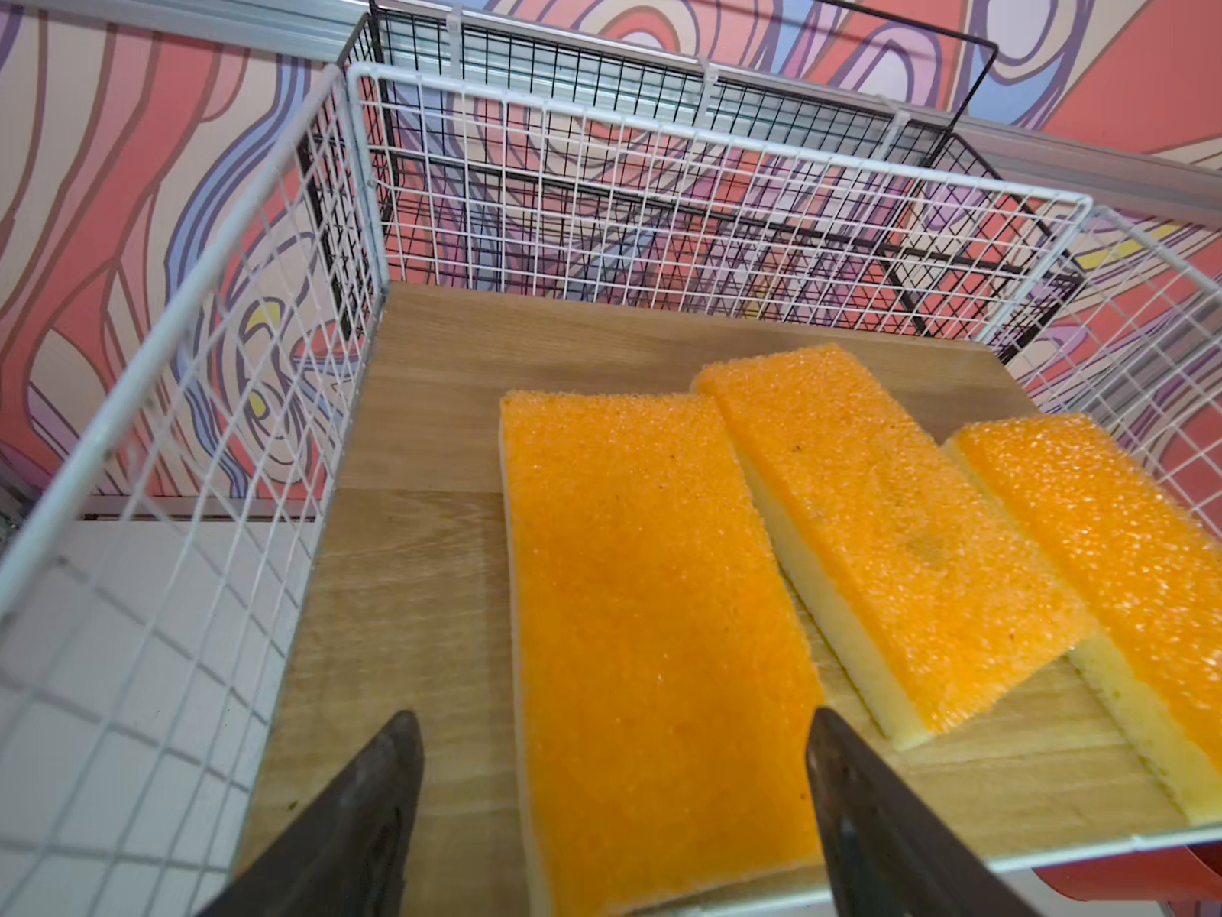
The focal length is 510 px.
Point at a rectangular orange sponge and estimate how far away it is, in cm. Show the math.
Location: (667, 676)
Edge pixels: (515, 655), (806, 640)
Apparent size = √((806 - 515)² + (655 - 640)²) = 291 px
Physical size ≈ 6.8 cm
Distance = focal length × physical size / apparent size = 510 × 6.8 / 291 = 11.9 cm
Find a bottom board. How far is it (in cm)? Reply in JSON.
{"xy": [1033, 778], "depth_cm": 13.5}
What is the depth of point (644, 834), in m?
0.096
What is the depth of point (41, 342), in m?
0.436
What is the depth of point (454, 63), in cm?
28.7
